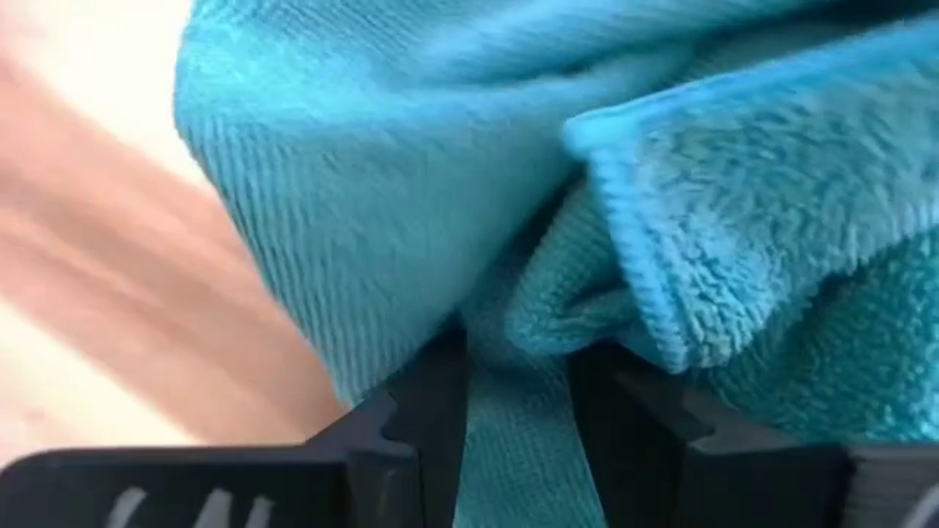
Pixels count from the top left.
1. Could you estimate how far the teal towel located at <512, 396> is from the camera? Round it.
10 centimeters
